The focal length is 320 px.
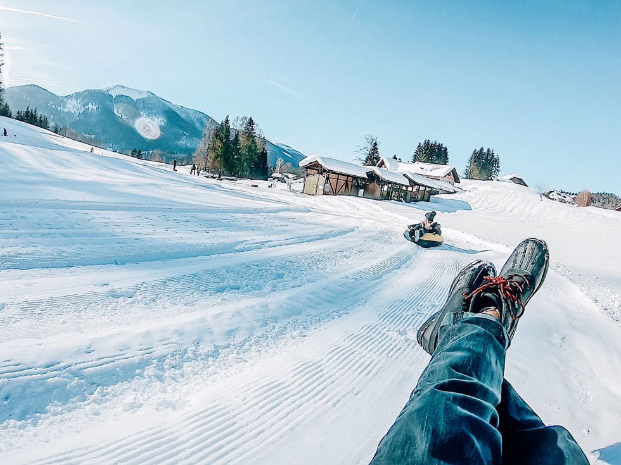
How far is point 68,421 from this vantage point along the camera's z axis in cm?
153

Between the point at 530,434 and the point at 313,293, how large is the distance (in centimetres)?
264

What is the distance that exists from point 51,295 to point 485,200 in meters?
38.4

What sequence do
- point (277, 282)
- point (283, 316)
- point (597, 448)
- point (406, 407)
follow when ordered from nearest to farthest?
point (406, 407) → point (597, 448) → point (283, 316) → point (277, 282)

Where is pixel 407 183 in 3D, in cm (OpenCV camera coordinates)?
(1038, -521, 3447)

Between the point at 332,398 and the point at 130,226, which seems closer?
the point at 332,398

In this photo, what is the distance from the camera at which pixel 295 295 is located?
3.56 m

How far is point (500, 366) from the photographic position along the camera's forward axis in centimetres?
146

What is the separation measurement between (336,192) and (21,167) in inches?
994

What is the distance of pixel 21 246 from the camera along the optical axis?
3.78m

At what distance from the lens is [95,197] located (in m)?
7.89

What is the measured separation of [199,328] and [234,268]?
1.72m

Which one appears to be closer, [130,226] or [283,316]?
[283,316]

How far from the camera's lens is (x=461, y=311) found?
2.00 metres

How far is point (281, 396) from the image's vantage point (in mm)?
1904

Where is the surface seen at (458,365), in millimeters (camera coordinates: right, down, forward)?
(621, 559, 1356)

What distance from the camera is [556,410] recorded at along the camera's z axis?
2.02 metres

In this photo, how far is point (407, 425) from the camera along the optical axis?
1127 millimetres

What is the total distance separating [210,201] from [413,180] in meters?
28.6

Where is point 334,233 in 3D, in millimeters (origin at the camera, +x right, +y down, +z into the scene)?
(622, 33, 8461)

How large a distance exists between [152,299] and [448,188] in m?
45.7

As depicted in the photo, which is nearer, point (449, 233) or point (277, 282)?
point (277, 282)

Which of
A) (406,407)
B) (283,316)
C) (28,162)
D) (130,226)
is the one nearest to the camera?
(406,407)
